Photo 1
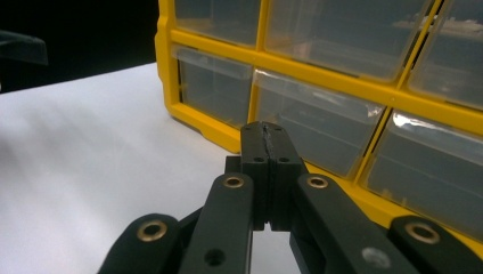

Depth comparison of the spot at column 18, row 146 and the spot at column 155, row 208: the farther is the spot at column 18, row 146.
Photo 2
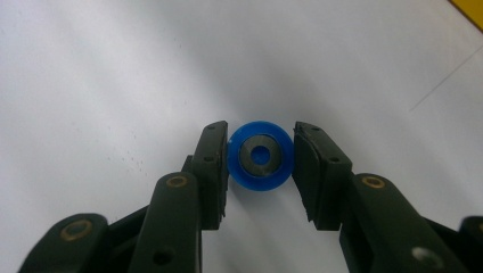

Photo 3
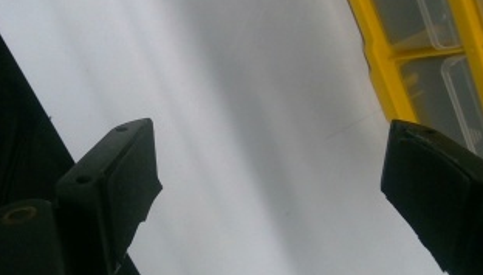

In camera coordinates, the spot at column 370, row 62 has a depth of 12.1 inches.
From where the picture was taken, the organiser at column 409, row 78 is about 11.4 inches away.
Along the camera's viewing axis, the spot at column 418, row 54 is 10.1 inches out.
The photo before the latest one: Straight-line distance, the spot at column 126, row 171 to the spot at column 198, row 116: 1.7 inches.
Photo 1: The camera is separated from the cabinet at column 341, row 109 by 7.7 inches.
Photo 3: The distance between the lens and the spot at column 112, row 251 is 2.9 inches.
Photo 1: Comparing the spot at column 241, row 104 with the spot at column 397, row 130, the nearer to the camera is the spot at column 397, row 130.
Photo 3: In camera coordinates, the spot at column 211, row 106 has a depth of 11.8 inches.
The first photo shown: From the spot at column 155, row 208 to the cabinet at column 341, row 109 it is 7.1 inches.
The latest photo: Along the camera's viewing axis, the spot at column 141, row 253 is 12.2 inches out.
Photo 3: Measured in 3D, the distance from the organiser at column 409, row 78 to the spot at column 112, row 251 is 11.3 inches.
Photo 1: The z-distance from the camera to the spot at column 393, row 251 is 2.0 inches.
